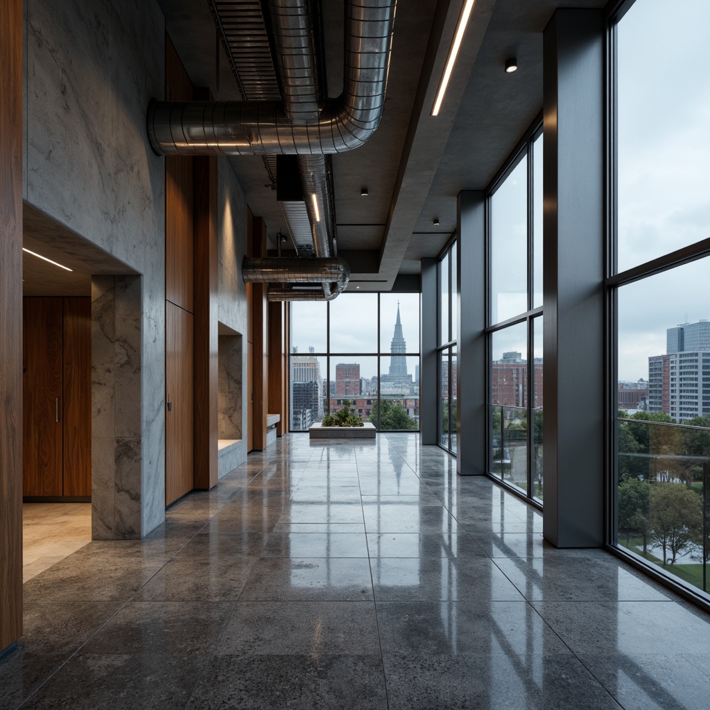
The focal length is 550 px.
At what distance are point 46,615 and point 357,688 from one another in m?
2.14

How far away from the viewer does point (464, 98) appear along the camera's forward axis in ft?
21.2

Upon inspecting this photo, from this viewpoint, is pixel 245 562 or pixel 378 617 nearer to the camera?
pixel 378 617

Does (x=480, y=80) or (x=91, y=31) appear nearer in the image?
(x=91, y=31)

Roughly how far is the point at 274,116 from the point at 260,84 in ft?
2.98

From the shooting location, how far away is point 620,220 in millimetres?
4848

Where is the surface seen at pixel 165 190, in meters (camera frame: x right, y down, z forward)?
(-2.08, -1.81, 6.09)

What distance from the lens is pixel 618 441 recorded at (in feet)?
15.8

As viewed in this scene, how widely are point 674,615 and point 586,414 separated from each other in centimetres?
184

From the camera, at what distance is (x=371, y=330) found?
1788 cm

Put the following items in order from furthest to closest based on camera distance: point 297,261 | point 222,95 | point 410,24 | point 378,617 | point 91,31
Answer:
point 297,261 > point 222,95 > point 410,24 > point 91,31 > point 378,617

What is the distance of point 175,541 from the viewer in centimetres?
516

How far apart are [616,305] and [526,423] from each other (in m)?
2.84

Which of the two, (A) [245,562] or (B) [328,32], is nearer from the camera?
(A) [245,562]

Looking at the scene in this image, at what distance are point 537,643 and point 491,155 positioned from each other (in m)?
6.70

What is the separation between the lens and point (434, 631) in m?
3.25

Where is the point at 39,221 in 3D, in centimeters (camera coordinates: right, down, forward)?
(-202, -86, 355)

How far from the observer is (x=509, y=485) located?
8.12m

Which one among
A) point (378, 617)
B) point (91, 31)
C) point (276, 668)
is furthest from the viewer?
point (91, 31)

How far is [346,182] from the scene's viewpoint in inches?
372

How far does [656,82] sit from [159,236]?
4.73 meters

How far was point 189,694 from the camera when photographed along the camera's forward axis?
8.49 ft

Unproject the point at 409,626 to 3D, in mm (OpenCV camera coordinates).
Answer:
(326, 1626, 3320)
